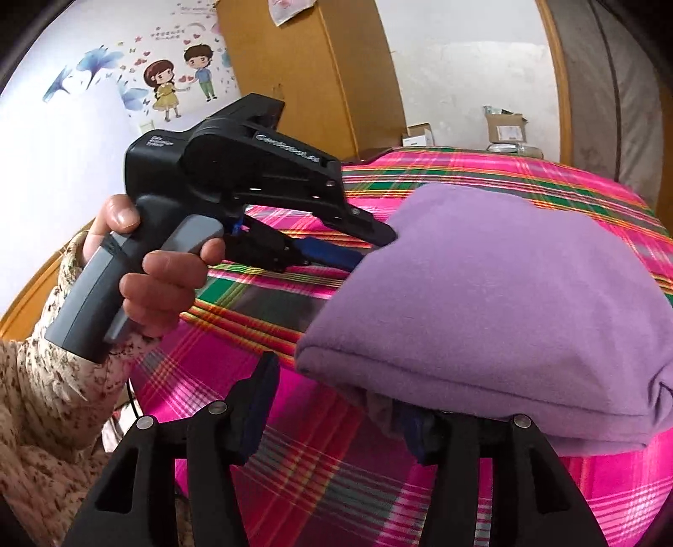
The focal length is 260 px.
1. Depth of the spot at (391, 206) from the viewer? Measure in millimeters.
Roughly 334 mm from the viewpoint.
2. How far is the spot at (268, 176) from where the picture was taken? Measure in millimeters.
Estimated at 137 mm.
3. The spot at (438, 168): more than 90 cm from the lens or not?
No.
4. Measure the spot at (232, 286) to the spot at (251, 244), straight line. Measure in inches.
It comes to 3.5 in.
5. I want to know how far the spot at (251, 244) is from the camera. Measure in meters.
It's 0.210 m away.
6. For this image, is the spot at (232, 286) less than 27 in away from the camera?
Yes.
